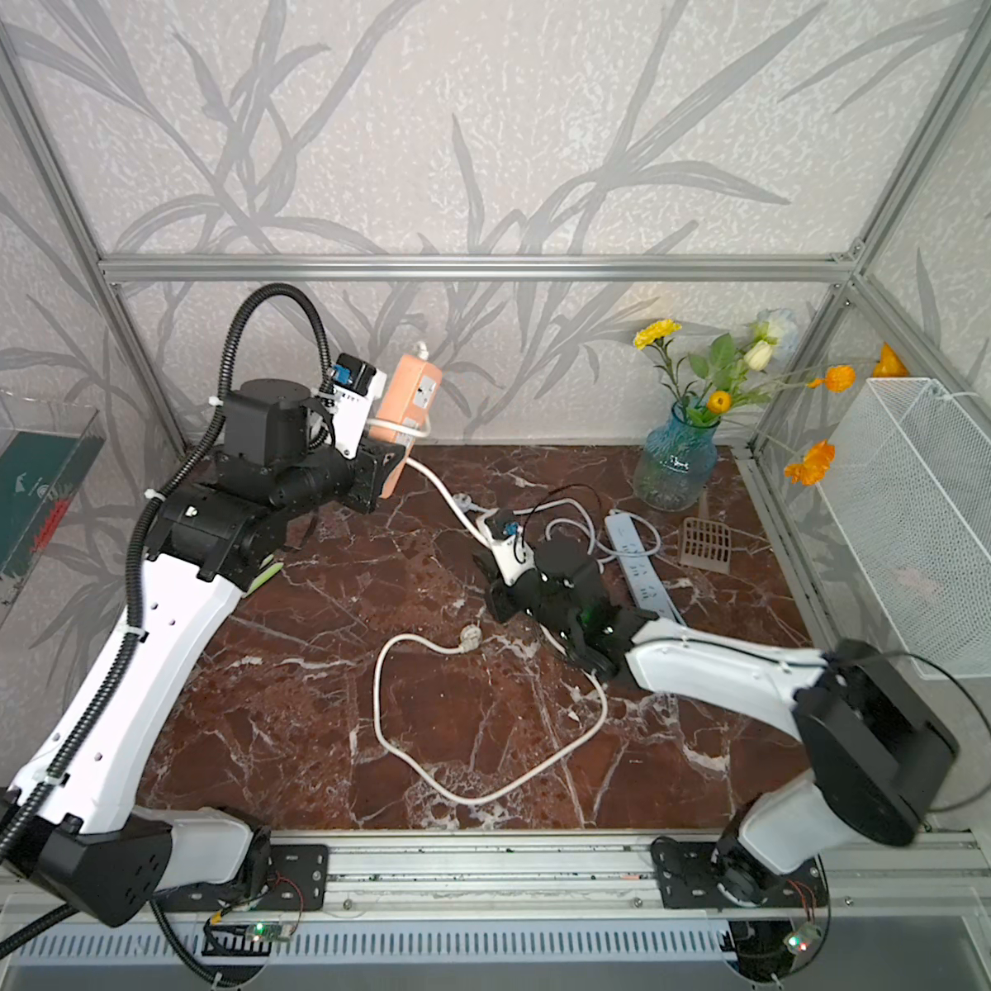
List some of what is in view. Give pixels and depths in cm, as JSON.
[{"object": "green book in tray", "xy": [4, 523], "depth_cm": 68.1}, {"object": "blue glass vase", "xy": [675, 466], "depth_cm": 104.8}, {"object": "brown slotted plastic scoop", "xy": [705, 542], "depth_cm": 105.1}, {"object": "artificial flower bouquet", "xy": [708, 387], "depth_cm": 102.3}, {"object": "aluminium frame back bar", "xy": [358, 268], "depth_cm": 136.8}]
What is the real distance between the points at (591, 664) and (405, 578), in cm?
44.8
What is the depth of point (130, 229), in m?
0.927
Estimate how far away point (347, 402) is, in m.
0.568
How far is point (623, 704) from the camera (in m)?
0.894
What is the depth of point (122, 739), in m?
0.399
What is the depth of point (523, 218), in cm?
92.7
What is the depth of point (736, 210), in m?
0.919
